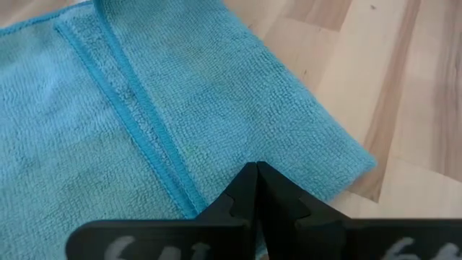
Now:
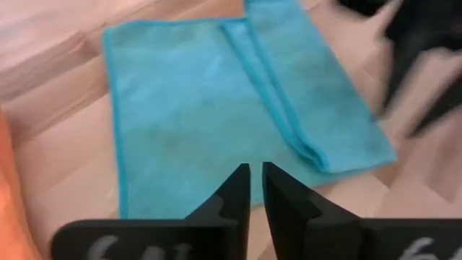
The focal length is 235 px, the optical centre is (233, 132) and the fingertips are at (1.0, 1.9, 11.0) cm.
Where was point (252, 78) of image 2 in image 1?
[107, 95]
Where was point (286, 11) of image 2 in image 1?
out of view
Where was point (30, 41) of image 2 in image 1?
out of view
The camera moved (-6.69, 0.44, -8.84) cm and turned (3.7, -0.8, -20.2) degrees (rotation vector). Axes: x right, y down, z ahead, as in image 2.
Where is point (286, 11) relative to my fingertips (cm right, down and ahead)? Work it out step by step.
In image 1: out of view, so can't triangulate
Estimated depth ≈ 28.2 cm
Right of the camera = (x - centre x) * depth / focal length = (286 - 233) * 28.2 / 235 = 6.4 cm
Down from the camera = (y - centre y) * depth / focal length = (11 - 132) * 28.2 / 235 = -14.5 cm
From the fingertips = (right, down, depth) - fingertips = (6.4, -14.5, 28.2) - (1.0, 1.9, 11.0) = (5.4, -16.4, 17.2) cm
Between the fingers? no
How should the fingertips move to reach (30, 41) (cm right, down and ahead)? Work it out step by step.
In image 1: out of view, so can't triangulate
Estimated depth ≈ 22.1 cm
Right of the camera ≈ -19.3 cm
Down from the camera ≈ -8.7 cm
From the fingertips = (right, down, depth) - fingertips = (-19.3, -8.7, 22.1) - (1.0, 1.9, 11.0) = (-20.3, -10.6, 11.1) cm
Between the fingers? no
